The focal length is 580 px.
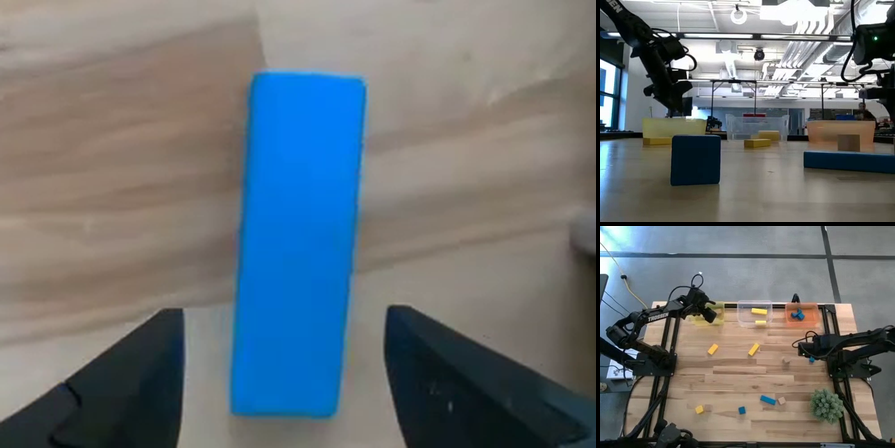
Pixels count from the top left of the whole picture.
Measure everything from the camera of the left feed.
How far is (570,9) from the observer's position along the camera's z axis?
146mm

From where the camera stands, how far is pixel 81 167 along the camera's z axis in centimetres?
13.5

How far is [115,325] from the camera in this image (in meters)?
0.140

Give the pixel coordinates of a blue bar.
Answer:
(298, 248)

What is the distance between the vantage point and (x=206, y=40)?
0.136 metres

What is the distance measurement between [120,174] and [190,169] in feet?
0.055

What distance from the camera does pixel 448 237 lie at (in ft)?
0.485

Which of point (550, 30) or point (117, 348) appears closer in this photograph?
point (117, 348)

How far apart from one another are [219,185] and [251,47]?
0.110ft

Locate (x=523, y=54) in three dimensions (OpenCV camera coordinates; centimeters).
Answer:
(5.3, -4.0, 14.6)

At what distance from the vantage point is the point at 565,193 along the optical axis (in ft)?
0.492

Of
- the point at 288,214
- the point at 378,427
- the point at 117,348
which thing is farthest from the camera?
the point at 378,427

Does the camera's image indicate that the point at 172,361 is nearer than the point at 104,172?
Yes

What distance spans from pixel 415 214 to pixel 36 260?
0.307 ft

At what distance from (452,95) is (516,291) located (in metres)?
0.051

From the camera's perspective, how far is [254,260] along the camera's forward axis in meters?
0.127

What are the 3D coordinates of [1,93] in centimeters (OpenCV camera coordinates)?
(-7.1, -3.1, 13.1)

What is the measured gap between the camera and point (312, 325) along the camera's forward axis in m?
0.130
